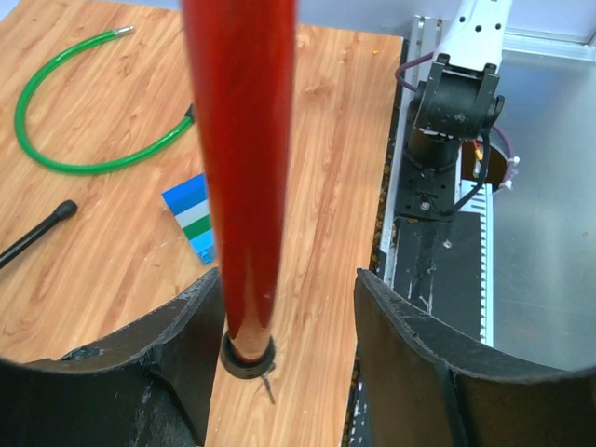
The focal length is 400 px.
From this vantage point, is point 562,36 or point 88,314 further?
point 562,36

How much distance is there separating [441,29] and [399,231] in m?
0.408

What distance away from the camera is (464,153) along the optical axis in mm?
549

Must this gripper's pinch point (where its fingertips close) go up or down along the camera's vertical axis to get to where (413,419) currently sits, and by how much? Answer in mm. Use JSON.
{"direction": "down", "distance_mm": 17}

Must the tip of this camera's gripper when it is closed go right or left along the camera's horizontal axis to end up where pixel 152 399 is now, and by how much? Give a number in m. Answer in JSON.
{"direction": "left", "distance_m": 0.022}

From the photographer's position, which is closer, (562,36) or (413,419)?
(413,419)

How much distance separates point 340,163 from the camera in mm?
540

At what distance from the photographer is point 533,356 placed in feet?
1.350

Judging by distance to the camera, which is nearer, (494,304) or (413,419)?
(413,419)

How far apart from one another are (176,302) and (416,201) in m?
0.435

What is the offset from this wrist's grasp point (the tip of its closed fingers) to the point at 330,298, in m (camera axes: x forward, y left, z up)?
(0.297, -0.038, -0.064)

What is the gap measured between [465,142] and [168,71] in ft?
1.521

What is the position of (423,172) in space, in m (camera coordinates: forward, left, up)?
(0.517, -0.160, 0.065)

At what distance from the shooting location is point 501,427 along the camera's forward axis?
0.050 metres

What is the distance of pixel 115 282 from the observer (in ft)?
1.497

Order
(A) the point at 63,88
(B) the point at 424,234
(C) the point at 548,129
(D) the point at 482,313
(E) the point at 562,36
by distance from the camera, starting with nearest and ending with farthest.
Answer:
1. (D) the point at 482,313
2. (B) the point at 424,234
3. (C) the point at 548,129
4. (A) the point at 63,88
5. (E) the point at 562,36

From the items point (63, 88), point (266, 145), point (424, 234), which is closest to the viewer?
point (266, 145)

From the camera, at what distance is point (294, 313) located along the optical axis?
1.435ft

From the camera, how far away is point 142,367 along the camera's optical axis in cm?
6.1

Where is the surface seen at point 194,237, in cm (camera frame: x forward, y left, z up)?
(45.2, 11.7, -1.5)

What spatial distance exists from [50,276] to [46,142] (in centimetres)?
21.5

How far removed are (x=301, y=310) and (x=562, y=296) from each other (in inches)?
11.36

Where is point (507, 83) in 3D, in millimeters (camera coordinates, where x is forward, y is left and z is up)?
(616, -320, 214)

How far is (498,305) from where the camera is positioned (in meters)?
0.439

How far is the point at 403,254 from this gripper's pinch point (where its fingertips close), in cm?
34.8

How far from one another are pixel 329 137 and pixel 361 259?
18.9cm

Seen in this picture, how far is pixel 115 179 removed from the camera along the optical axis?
20.89 inches
